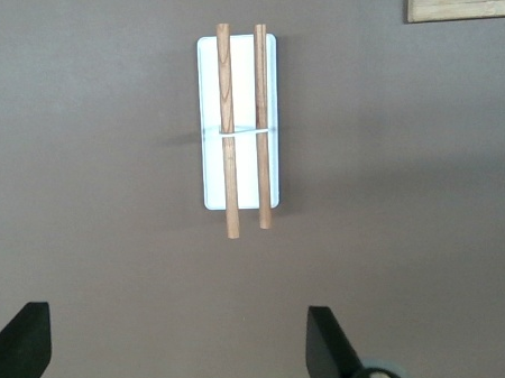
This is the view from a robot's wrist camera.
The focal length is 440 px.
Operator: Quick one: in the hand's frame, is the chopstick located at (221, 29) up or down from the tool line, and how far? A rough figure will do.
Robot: Up 182 millimetres.
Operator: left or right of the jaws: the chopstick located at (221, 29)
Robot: Right.
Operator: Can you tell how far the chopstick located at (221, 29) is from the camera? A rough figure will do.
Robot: 470 millimetres.
